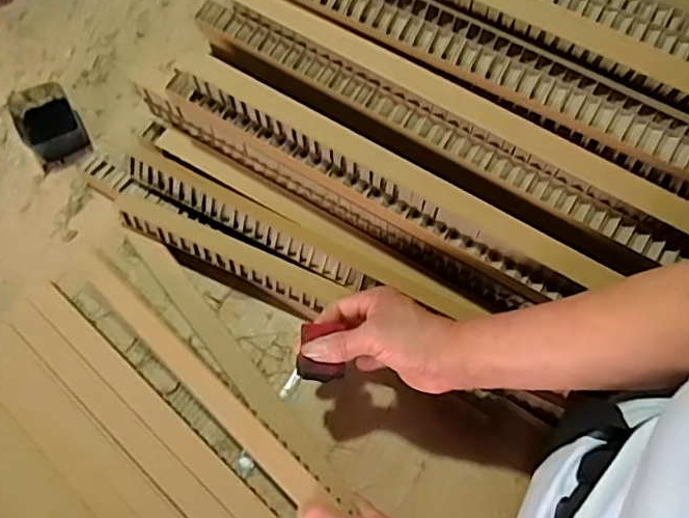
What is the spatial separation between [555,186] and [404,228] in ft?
0.439

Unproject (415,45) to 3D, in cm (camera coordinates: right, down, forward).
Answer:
(6.0, -18.0, 50.1)

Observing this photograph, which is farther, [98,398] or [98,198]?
[98,198]

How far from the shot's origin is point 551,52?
0.506 metres

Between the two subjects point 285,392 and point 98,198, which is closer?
point 285,392

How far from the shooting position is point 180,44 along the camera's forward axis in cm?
73.6

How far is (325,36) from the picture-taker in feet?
1.719

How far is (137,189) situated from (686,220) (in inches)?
20.19

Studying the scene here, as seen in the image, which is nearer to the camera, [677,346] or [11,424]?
[677,346]

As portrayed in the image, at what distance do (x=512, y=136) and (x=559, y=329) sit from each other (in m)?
0.171

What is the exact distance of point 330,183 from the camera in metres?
0.534

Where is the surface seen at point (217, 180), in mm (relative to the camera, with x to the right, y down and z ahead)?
(-127, -79, 609)

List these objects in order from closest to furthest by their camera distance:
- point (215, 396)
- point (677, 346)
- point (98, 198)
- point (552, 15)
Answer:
point (677, 346)
point (552, 15)
point (215, 396)
point (98, 198)

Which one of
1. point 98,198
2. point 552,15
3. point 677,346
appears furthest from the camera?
point 98,198

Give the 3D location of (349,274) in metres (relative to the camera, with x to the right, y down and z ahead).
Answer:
(0.005, 0.015, 0.569)

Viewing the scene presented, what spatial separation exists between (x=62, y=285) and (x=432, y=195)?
37.4 centimetres

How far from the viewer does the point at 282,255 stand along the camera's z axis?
0.583 meters

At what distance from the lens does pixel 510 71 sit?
1.582 ft

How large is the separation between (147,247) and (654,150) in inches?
18.83

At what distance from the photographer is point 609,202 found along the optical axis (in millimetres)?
485

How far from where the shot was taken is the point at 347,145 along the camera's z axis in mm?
511

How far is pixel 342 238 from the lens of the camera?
58.0cm

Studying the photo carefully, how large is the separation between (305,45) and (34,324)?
366 mm
